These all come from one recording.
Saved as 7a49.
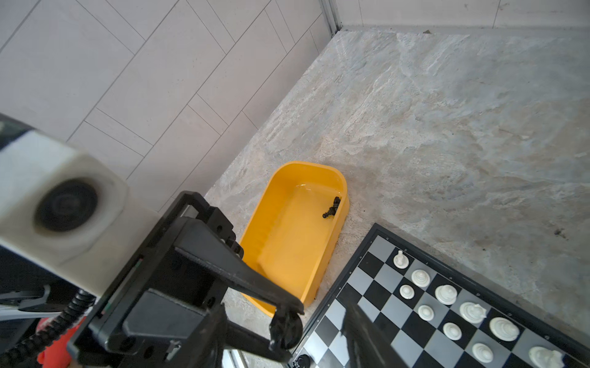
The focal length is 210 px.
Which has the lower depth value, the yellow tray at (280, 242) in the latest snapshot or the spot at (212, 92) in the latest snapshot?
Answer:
the yellow tray at (280, 242) in the latest snapshot
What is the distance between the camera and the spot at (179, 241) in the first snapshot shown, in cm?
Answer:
around 12.1 centimeters
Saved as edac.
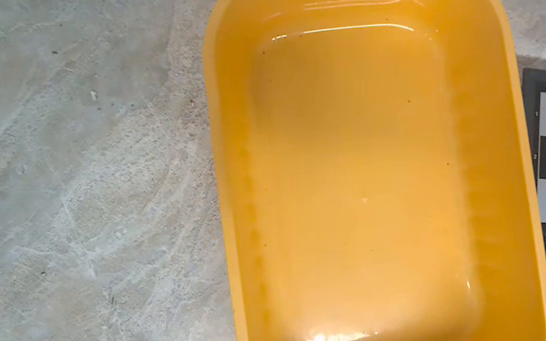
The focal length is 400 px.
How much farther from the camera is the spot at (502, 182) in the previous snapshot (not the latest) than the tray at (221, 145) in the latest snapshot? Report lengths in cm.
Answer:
8.9 centimeters
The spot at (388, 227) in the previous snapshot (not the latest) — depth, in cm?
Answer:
around 33.5 centimeters
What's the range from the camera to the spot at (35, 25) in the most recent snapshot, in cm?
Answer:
around 27.1 centimeters
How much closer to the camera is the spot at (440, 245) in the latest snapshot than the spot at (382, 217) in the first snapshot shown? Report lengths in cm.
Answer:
8.8 centimeters
